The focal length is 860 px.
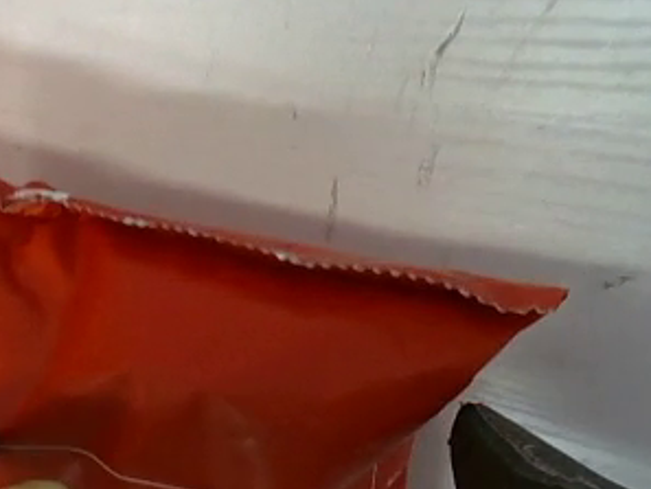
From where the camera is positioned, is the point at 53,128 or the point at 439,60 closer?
the point at 439,60

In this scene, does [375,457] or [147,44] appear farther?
[147,44]

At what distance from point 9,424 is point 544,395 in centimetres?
11.1

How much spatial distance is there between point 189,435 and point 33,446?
0.030 m

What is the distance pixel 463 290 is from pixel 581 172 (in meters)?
0.044

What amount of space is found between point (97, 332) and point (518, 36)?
0.102 metres

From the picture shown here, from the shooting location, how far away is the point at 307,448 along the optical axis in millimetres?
141

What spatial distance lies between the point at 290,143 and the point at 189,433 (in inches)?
3.33

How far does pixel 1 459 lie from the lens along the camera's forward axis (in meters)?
0.148

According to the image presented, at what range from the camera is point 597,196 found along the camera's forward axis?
17.8 centimetres

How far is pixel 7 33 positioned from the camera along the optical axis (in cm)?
23.6

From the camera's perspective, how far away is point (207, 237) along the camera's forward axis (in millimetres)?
161

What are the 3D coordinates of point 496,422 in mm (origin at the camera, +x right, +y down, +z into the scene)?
(26, 28, 133)

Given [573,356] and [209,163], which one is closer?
[573,356]

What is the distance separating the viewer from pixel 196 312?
149mm

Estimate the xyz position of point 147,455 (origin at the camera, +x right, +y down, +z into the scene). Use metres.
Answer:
(-0.030, 0.036, 0.142)

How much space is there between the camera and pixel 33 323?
157 millimetres

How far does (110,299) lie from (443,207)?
7.7cm

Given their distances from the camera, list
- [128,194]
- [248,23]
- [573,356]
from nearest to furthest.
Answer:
[573,356], [248,23], [128,194]

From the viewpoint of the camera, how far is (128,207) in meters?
0.225

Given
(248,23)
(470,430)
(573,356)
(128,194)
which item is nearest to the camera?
(470,430)

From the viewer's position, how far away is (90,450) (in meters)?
0.145

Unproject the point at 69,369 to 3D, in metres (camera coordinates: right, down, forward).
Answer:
(-0.046, 0.022, 0.148)
